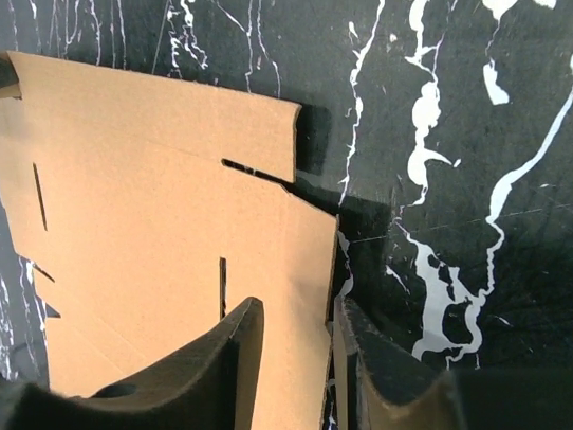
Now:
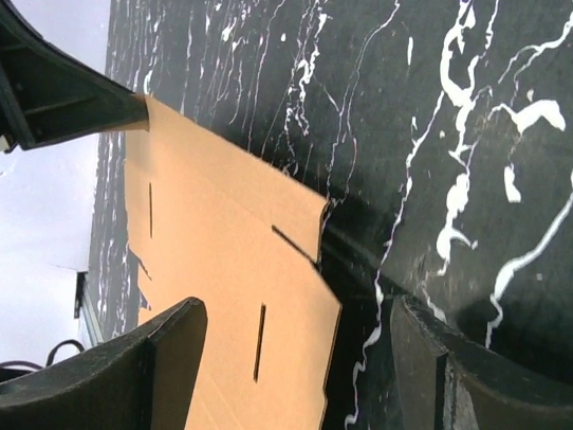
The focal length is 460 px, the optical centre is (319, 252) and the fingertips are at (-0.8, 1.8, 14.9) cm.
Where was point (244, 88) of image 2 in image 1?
[103, 22]
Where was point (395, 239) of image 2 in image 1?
[353, 175]
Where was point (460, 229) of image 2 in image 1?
[435, 148]
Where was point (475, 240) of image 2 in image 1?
[457, 158]
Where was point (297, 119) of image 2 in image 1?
[188, 50]
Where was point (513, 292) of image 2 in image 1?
[514, 209]
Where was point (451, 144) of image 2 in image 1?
[408, 48]
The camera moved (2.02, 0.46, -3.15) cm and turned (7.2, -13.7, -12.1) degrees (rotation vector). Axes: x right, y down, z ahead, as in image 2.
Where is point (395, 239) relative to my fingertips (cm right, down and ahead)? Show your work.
Same point in image 1: (353, 175)
Lens distortion: small
Corrected for the turn = (353, 175) rotated by (-7.2, 13.7, 12.1) degrees = (476, 252)
Shift in x = 476 - 395 = 81 px
Pixels from centre = 476 - 319 = 157 px
Depth = (focal length * move right - pixels from centre * move ahead) / shift = (460 * 2.02 - 157 * (-3.15)) / 81 = (929.2 - (-494.55)) / 81 = 1423.75 / 81 = 17.6 cm
Right of the camera = (x - centre x) * depth / focal length = (395 - 319) * 17.6 / 460 = 2.9 cm
Down from the camera = (y - centre y) * depth / focal length = (239 - 252) * 17.6 / 460 = -0.5 cm
Offset = (right, down, depth) - fingertips = (2.9, -0.5, 17.6) - (-0.8, 1.8, 14.9) = (3.7, -2.3, 2.7) cm
Between the fingers? no
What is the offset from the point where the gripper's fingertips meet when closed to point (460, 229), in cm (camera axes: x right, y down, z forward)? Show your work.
Same point in image 1: (435, 148)
Lens distortion: small
Corrected for the turn = (435, 148) rotated by (-7.2, 13.7, 12.1) degrees = (573, 241)
Shift in x = 573 - 460 = 113 px
Pixels from centre = 573 - 319 = 254 px
Depth = (focal length * move right - pixels from centre * move ahead) / shift = (460 * 2.02 - 254 * (-3.15)) / 113 = (929.2 - (-800.1)) / 113 = 1729.3 / 113 = 15.3 cm
Right of the camera = (x - centre x) * depth / focal length = (460 - 319) * 15.3 / 460 = 4.7 cm
Down from the camera = (y - centre y) * depth / focal length = (229 - 252) * 15.3 / 460 = -0.8 cm
Offset = (right, down, depth) - fingertips = (4.7, -0.8, 15.3) - (-0.8, 1.8, 14.9) = (5.5, -2.6, 0.4) cm
Between the fingers? no
